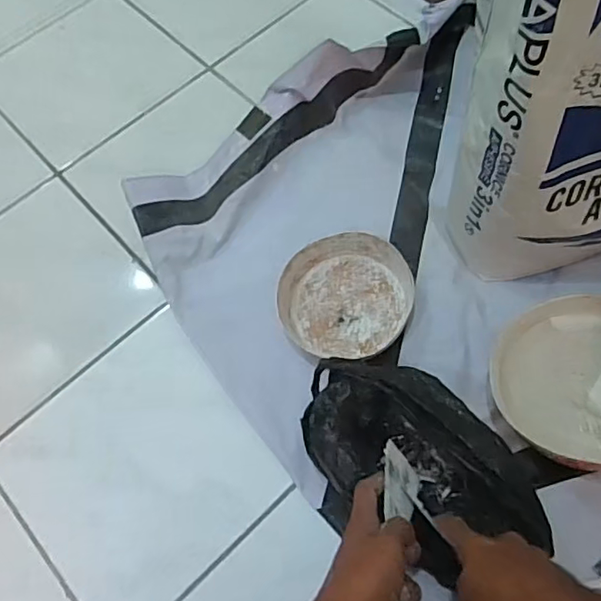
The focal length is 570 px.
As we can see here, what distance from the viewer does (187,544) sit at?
2.211ft

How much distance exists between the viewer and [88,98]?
3.182 feet

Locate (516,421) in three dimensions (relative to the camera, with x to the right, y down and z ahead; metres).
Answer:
(0.253, 0.141, 0.653)

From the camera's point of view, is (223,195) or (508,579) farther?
(223,195)

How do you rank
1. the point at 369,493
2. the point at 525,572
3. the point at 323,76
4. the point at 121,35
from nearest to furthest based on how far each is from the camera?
the point at 525,572, the point at 369,493, the point at 323,76, the point at 121,35

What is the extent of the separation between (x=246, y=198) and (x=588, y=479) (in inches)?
22.46

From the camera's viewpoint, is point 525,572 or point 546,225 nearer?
point 525,572

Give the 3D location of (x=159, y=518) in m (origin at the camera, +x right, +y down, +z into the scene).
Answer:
(-0.163, 0.255, 0.691)

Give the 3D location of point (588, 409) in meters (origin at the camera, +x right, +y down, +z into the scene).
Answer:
(0.333, 0.126, 0.639)

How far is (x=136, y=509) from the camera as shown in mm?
699

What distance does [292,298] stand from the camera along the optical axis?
0.77 m

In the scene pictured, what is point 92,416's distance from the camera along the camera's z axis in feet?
2.43

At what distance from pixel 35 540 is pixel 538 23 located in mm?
746

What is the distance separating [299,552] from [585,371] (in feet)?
1.26

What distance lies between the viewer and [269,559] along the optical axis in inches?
25.12

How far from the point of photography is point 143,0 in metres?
1.06

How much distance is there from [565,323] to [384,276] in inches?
9.24

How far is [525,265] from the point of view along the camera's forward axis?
2.358 feet

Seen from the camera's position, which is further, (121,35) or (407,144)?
(121,35)

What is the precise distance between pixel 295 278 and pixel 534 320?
30.7 cm

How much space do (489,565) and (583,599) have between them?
0.07 meters

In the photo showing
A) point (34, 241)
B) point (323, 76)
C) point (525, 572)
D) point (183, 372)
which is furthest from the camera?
point (34, 241)

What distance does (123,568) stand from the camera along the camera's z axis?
67.3 cm
